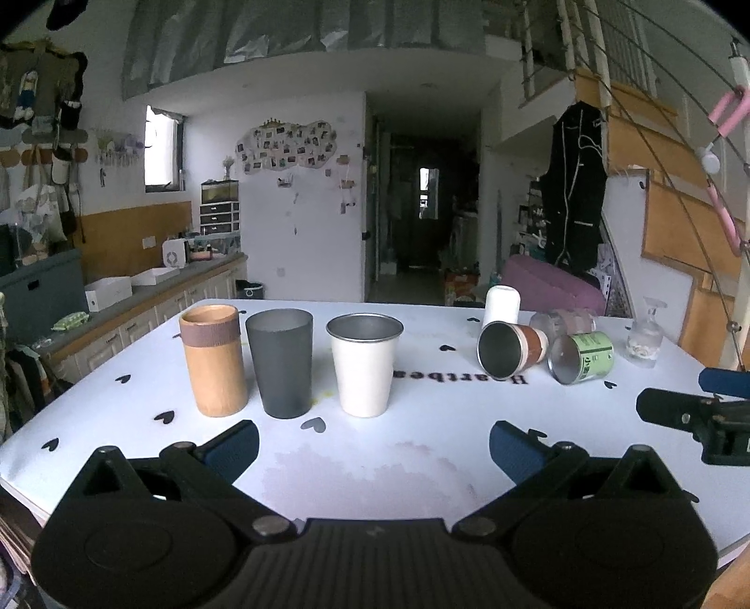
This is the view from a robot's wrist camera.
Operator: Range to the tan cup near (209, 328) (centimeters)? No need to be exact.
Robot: Around 33 cm.
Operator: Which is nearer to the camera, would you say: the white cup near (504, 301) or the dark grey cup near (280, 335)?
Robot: The dark grey cup is nearer.
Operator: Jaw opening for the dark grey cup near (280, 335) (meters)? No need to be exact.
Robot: The dark grey cup near (280, 335): about 0.06 m.
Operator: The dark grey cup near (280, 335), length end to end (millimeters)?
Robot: It measures roughly 125 mm.
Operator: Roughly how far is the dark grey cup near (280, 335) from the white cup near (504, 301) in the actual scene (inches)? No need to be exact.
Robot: I'd say 15 in.
